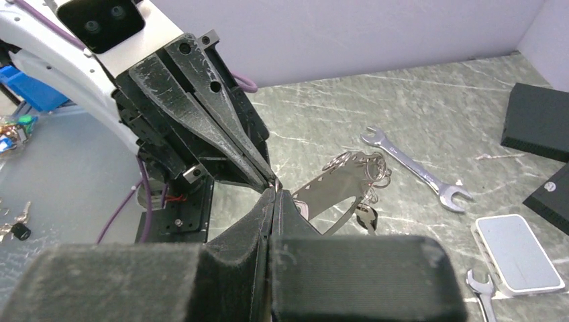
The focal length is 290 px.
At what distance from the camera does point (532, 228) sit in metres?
0.43

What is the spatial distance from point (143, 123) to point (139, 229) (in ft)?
0.87

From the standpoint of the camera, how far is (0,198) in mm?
592

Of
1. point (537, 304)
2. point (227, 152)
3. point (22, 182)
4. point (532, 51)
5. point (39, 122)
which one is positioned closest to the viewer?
point (227, 152)

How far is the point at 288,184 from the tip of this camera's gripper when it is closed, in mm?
383

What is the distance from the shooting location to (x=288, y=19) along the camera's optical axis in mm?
607

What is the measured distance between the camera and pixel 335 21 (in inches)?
24.32

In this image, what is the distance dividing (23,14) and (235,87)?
28.4 cm

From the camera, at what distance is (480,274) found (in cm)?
40.2

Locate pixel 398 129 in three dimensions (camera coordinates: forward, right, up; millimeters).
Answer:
(577, 217, 59)

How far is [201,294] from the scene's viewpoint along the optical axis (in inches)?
1.40

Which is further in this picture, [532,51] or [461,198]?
[532,51]

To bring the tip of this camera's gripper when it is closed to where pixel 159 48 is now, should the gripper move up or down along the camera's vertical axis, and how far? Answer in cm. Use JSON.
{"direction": "up", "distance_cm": 9.5}

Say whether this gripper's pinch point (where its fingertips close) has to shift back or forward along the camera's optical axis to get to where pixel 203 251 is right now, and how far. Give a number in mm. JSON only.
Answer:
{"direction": "back", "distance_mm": 112}

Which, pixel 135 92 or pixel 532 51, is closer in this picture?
pixel 135 92

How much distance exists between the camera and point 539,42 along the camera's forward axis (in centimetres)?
63.3

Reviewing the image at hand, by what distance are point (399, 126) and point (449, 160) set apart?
0.11m

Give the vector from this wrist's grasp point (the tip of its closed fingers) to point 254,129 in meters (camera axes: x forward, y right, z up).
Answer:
(0.089, -0.023, 0.043)

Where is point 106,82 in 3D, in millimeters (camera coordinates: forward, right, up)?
(330, -210, 89)

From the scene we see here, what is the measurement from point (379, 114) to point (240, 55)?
0.34 metres

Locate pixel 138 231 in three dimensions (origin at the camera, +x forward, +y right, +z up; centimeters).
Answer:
(50.6, -26.5, -12.5)

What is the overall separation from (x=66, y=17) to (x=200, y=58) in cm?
7.8

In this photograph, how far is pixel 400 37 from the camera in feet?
2.15

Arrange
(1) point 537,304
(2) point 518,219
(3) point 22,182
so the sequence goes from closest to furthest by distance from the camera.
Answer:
(1) point 537,304
(2) point 518,219
(3) point 22,182

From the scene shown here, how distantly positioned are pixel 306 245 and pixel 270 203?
8.8cm

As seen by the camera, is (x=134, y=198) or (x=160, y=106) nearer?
(x=160, y=106)

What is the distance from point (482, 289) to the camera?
0.39 m
